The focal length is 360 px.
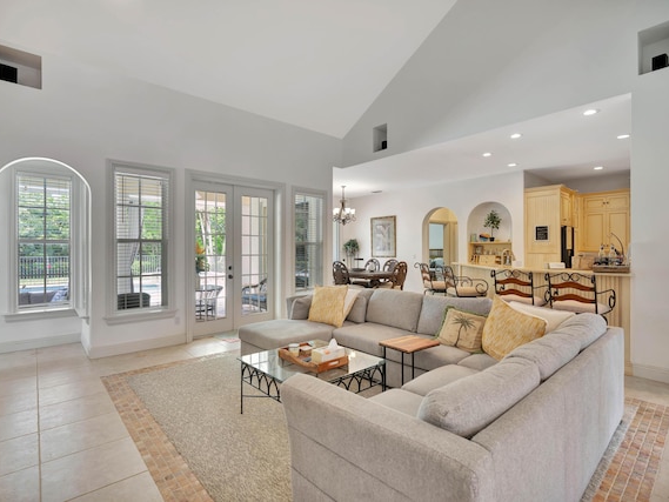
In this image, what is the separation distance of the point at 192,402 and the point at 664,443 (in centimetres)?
345

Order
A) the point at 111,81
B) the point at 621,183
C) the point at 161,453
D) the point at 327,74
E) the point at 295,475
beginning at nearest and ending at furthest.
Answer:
the point at 295,475 < the point at 161,453 < the point at 111,81 < the point at 327,74 < the point at 621,183

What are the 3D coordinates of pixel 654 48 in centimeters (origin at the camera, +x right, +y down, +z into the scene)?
(324, -205, 379)

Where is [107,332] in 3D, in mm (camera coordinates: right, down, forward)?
(-2713, 968, 4280)

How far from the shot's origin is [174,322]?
4802mm

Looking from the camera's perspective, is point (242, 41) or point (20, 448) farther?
point (242, 41)

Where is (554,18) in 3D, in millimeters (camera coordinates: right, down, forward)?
(2453, -2603, 4138)

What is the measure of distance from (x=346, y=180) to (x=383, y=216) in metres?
2.27

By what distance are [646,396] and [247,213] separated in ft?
16.8

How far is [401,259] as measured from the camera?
9351 millimetres

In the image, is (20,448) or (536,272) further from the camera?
(536,272)

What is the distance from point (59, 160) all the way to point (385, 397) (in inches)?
167

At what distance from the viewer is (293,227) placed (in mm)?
6035

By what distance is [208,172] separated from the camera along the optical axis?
508 cm

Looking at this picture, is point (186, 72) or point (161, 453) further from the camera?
point (186, 72)

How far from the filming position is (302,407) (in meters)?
1.56

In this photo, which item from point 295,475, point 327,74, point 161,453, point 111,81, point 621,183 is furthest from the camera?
point 621,183

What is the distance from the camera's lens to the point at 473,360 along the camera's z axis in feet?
9.05

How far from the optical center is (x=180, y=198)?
484 cm

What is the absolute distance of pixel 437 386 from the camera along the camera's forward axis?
89.7 inches

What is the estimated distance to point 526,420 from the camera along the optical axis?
1349 millimetres

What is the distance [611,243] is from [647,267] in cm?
455

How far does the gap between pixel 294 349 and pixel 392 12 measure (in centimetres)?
442
